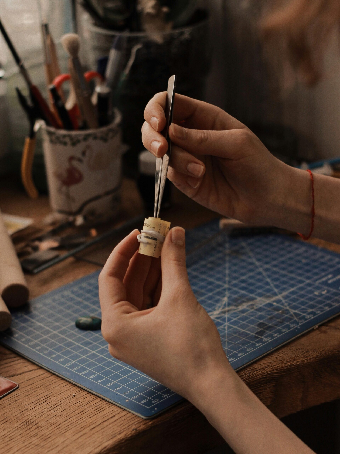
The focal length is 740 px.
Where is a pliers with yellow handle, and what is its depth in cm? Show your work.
Position in the image: (29, 146)
Opposite edges: (17, 87), (31, 198)
Span in pixels = sqrt((31 - 17)^2 + (198 - 87)^2) = 112 px
True span: about 11.2 cm
Depth = focal length * true span / span in pixels = 740 * 11.2 / 112 = 74.0 cm
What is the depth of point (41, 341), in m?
0.585
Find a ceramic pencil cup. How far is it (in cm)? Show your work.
Position in the image: (84, 169)
Opposite edges: (81, 130), (88, 219)
Span in pixels = sqrt((88 - 81)^2 + (219 - 130)^2) = 89 px
True span: about 8.8 cm
Depth = focal length * true span / span in pixels = 740 * 8.8 / 89 = 73.2 cm
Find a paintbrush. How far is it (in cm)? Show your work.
Position in the image: (79, 79)
Opposite edges: (67, 33), (92, 127)
Span in pixels = sqrt((92 - 67)^2 + (127 - 33)^2) = 97 px
True span: about 9.2 cm
Depth = focal length * true span / span in pixels = 740 * 9.2 / 97 = 70.2 cm
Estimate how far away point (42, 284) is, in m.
0.663
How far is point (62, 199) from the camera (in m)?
0.752
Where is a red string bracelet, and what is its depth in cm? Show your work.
Position in the image: (312, 210)
Opposite edges: (308, 238), (310, 170)
Span in pixels = sqrt((310 - 308)^2 + (238 - 170)^2) = 68 px
True span: about 6.0 cm
Depth = focal length * true span / span in pixels = 740 * 6.0 / 68 = 65.3 cm
